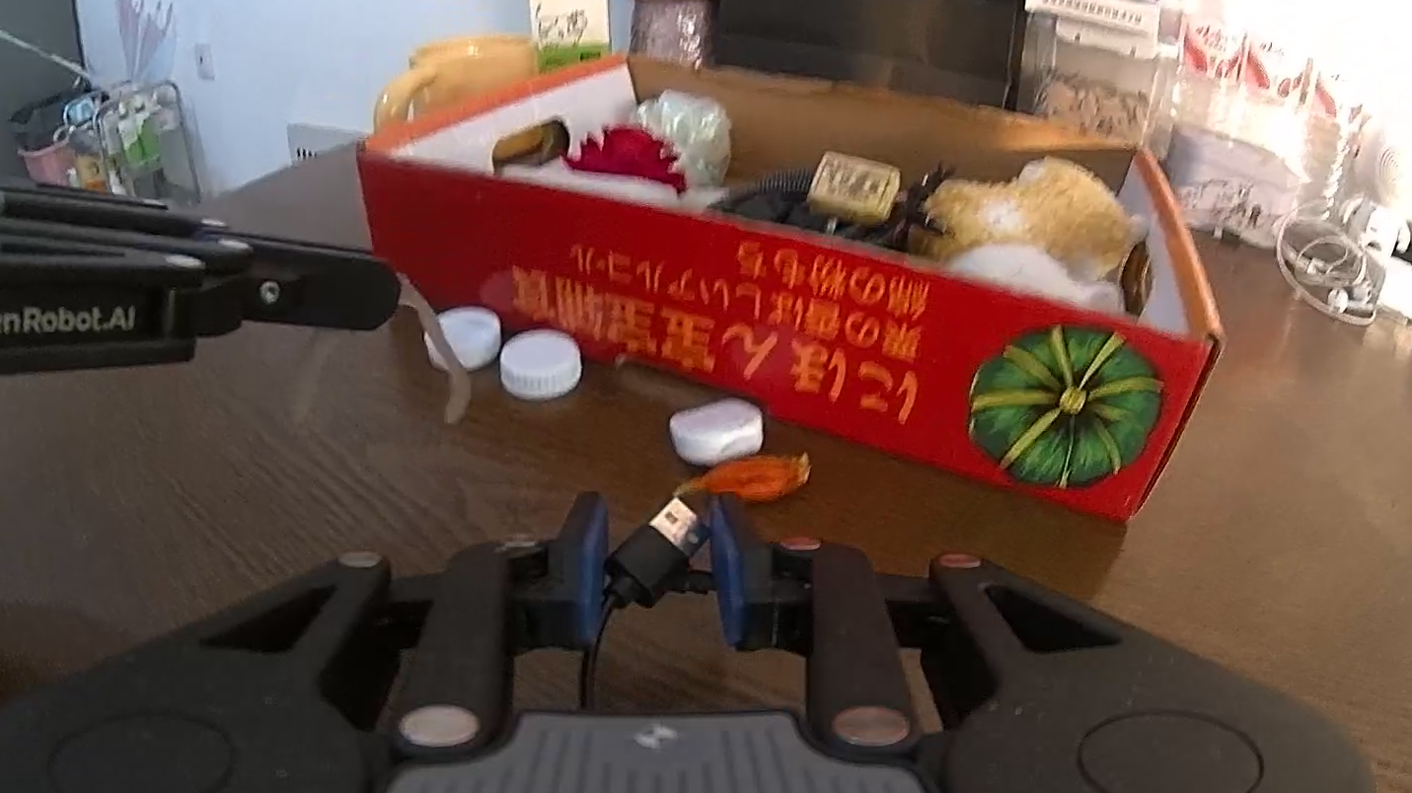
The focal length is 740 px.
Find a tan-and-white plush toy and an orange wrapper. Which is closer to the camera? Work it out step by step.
Tan-and-white plush toy: pixel (1032, 219), depth: about 26.1 cm
Orange wrapper: pixel (756, 477), depth: about 21.1 cm
Depths: 21.1 < 26.1
Answer: orange wrapper
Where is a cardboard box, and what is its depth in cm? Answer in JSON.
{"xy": [785, 308], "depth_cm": 22.3}
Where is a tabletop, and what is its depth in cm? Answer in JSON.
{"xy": [262, 495], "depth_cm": 21.4}
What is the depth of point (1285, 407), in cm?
24.5
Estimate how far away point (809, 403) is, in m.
0.238
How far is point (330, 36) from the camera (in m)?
1.079
